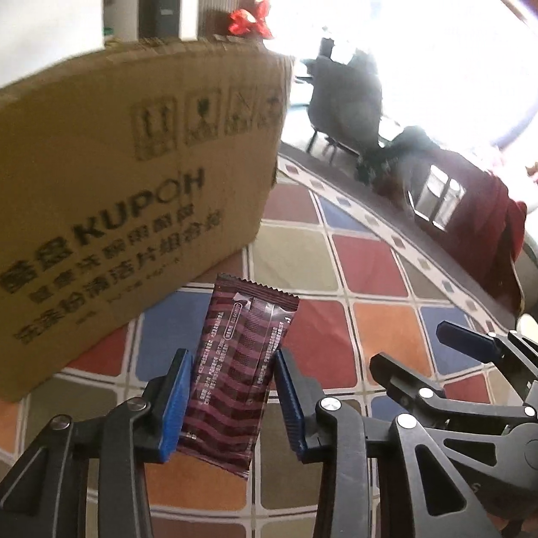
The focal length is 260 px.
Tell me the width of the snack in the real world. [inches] My estimate is 1.4 inches.
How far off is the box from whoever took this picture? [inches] That's 3.7 inches.
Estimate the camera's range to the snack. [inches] Close to 4.4 inches.
